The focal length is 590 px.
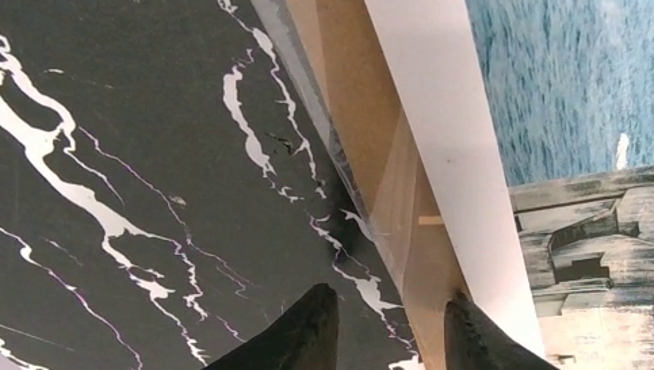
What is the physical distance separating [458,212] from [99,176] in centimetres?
8.3

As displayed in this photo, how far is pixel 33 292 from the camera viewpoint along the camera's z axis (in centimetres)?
19.3

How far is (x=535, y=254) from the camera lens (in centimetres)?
12.5

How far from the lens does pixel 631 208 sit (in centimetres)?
10.9

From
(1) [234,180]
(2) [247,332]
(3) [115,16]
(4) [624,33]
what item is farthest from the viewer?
(2) [247,332]

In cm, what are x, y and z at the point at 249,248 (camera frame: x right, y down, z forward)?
(-1.9, 1.6, 15.1)

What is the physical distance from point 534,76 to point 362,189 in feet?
0.15

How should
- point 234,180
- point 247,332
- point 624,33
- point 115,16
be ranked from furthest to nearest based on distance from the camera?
point 247,332 → point 234,180 → point 115,16 → point 624,33

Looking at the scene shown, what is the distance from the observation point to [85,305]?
0.19 meters

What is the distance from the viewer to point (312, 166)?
12.5cm

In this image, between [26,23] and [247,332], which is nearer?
[26,23]

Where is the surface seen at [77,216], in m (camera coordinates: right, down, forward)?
(-0.063, 0.008, 0.157)

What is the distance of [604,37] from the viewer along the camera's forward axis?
0.286 feet

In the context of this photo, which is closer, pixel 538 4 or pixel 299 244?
pixel 538 4

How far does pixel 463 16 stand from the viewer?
0.09 m

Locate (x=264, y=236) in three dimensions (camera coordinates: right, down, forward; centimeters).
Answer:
(-1.5, 1.3, 14.6)

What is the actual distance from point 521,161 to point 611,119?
0.059 ft

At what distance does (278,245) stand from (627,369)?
0.10 meters

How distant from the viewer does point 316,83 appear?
0.357 feet

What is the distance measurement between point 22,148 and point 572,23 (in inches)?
4.71

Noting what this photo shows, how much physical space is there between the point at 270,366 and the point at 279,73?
5.2 centimetres

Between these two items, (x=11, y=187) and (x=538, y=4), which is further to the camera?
(x=11, y=187)

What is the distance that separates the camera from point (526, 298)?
0.452 feet
